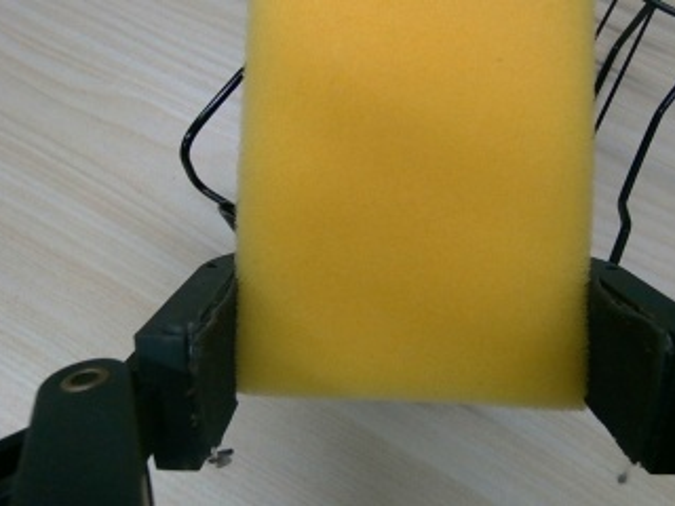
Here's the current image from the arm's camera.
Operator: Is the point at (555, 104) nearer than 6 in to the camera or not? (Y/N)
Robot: Y
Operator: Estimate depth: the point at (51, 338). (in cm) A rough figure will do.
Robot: roughly 20 cm
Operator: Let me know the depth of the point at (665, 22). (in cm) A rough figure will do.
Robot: roughly 25 cm
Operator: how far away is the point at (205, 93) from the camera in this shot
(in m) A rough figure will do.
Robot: roughly 0.24 m
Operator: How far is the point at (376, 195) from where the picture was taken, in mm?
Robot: roughly 83 mm
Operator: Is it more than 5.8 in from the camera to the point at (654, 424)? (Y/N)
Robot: N
